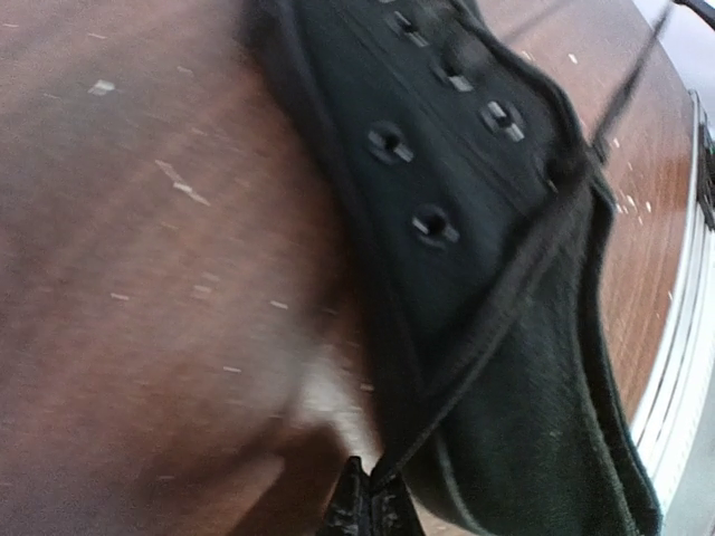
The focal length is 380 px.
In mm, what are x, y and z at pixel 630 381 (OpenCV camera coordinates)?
(155, 60, 178)

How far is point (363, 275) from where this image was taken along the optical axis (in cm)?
11.3

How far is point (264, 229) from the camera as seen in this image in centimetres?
10.4

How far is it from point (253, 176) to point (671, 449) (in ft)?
1.07

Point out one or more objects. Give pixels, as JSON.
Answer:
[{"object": "sneaker", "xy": [469, 145]}]

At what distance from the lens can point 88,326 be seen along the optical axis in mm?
80

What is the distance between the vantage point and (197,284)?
9.4cm

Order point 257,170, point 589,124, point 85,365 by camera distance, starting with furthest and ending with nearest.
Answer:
point 589,124
point 257,170
point 85,365

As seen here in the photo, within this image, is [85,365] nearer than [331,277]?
Yes

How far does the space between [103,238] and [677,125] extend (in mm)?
495

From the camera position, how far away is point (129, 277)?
0.283 feet

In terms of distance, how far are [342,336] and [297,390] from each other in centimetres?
2.1

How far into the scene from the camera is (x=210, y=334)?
94 millimetres

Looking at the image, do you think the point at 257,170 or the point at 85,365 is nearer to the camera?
the point at 85,365

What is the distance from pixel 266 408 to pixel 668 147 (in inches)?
15.29

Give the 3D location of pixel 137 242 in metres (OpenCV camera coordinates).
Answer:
(-0.062, -0.010, 0.088)

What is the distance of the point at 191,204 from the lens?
9.6cm

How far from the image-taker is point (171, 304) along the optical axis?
9.1 centimetres
